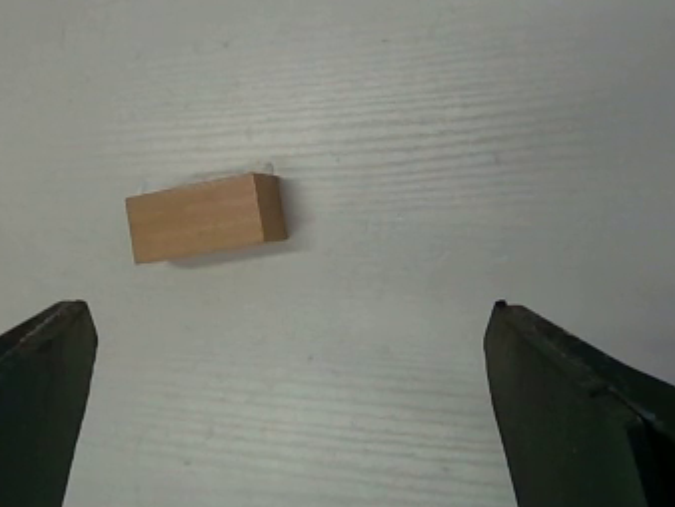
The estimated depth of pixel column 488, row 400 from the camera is 0.269 m.
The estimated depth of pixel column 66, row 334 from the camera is 0.130 m.
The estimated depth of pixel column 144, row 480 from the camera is 0.302 m.
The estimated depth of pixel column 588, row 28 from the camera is 0.256 m.
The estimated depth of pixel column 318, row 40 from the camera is 0.278 m.
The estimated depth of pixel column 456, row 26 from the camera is 0.266 m.
